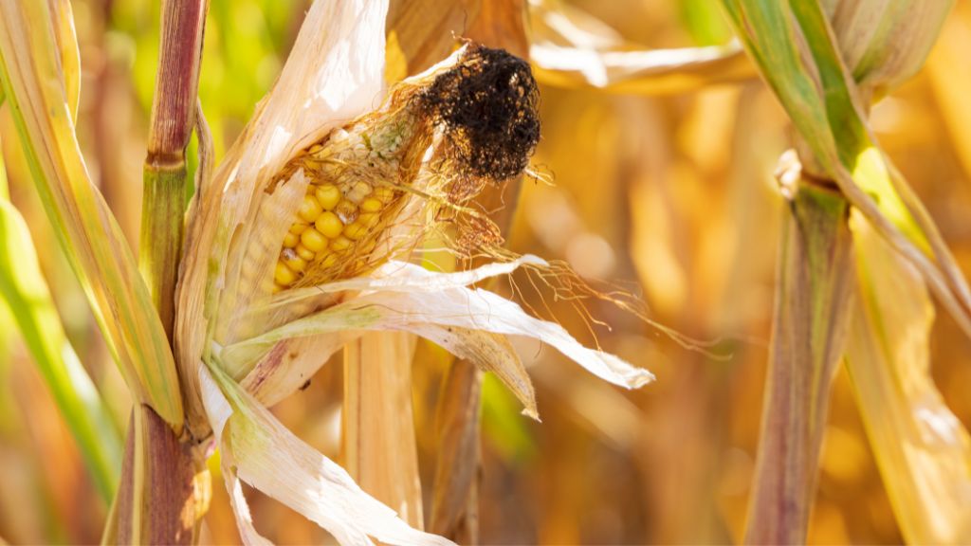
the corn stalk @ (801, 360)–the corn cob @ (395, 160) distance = 218 millimetres
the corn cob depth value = 518 millimetres
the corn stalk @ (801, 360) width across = 28 millimetres
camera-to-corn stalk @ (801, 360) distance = 631 millimetres
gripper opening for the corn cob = 40 millimetres
